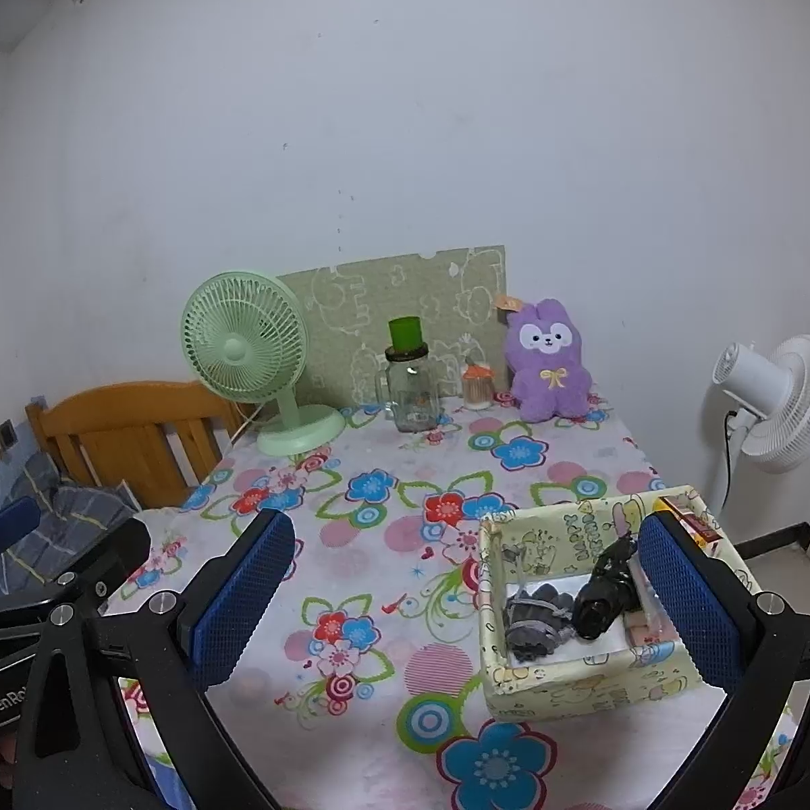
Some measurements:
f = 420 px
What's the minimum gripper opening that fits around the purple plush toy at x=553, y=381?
121 millimetres
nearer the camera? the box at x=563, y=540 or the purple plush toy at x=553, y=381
The box
